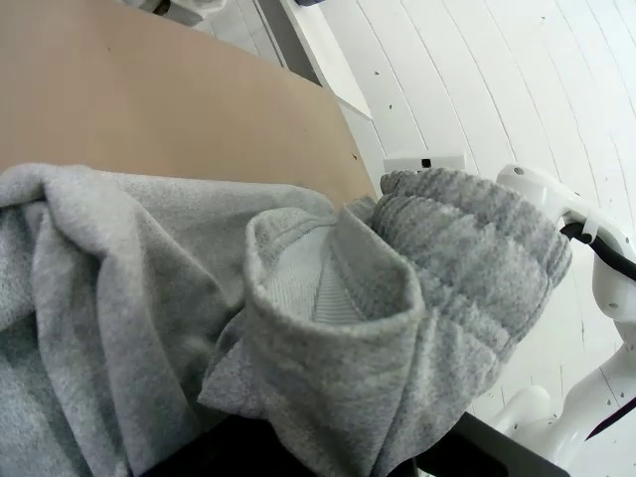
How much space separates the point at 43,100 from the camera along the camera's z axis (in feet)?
0.373

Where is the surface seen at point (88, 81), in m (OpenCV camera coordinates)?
(-0.113, -0.080, 0.141)

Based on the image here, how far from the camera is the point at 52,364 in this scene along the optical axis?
0.293ft

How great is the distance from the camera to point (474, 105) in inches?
57.87

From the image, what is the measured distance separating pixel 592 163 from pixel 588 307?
75.9cm

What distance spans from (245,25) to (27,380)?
6.398ft

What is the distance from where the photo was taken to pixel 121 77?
0.164 m

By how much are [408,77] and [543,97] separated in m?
0.675

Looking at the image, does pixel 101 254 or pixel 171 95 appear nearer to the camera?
pixel 101 254

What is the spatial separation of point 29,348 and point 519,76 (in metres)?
1.857

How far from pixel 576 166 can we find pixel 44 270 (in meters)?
1.973

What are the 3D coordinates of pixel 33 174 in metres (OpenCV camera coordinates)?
(-0.103, -0.025, 0.100)

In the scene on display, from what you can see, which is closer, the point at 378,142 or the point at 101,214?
the point at 101,214

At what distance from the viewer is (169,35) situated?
218mm

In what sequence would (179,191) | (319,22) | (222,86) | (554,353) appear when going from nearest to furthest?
1. (179,191)
2. (222,86)
3. (319,22)
4. (554,353)

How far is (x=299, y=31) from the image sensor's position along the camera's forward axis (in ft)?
2.247

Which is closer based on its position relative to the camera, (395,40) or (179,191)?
(179,191)

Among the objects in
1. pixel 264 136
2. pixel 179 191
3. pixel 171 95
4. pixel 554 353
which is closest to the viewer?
pixel 179 191

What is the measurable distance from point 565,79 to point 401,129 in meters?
0.907

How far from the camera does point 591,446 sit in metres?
1.688

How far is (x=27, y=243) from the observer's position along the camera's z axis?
9.5 cm

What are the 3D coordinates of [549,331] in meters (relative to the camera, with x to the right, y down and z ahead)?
(1.251, 0.479, 1.612)

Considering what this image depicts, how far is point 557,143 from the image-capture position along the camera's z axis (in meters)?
1.431
